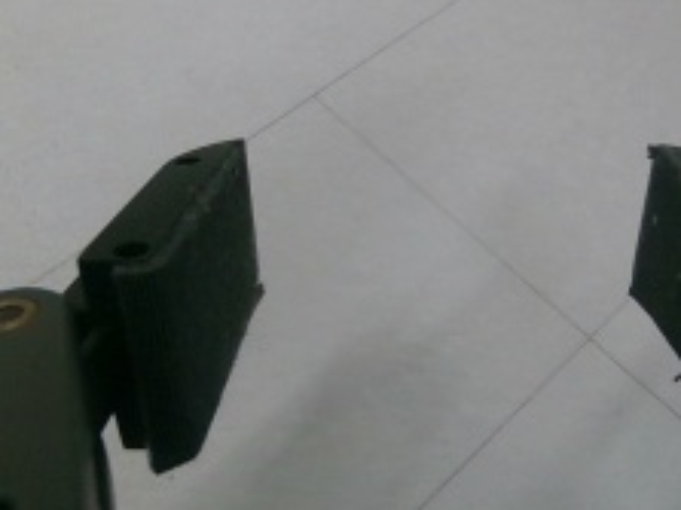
the surface at (496, 193) distance from lens - 15 cm
the surface at (25, 343) distance from lens - 8 cm
the surface at (560, 233) distance from lens - 15 cm
the surface at (371, 154) distance from lens - 16 cm
the surface at (212, 471) distance from lens - 13 cm
the surface at (526, 432) distance from lens - 13 cm
the surface at (212, 471) to the surface at (371, 154) straight line - 8 cm
distance the surface at (50, 87) to the surface at (25, 343) - 13 cm
